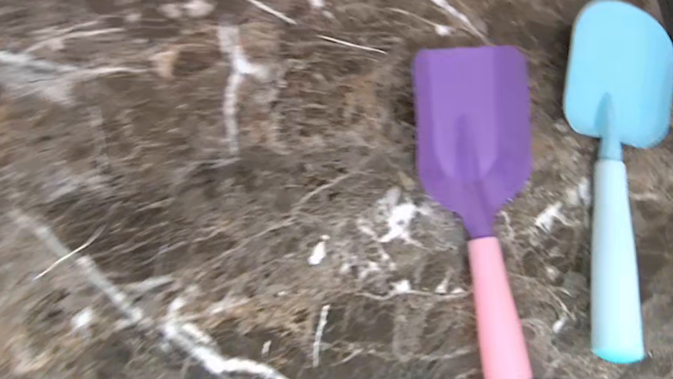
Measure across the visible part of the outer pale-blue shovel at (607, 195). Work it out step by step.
True size ≈ 19.4 cm
Edge pixels: (591, 344), (628, 4)
Size in pixels = √((628 - 591)² + (344 - 4)²) = 342 px
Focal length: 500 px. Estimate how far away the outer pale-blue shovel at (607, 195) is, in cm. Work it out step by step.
Distance from the camera = focal length · true size / size in pixels = 500 · 19.4 / 342 = 28.4 cm
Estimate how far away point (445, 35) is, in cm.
31.4
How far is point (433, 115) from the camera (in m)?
0.275
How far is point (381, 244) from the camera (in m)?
0.276
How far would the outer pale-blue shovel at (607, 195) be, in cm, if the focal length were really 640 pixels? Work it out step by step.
Distance from the camera = focal length · true size / size in pixels = 640 · 19.4 / 342 = 36.3 cm
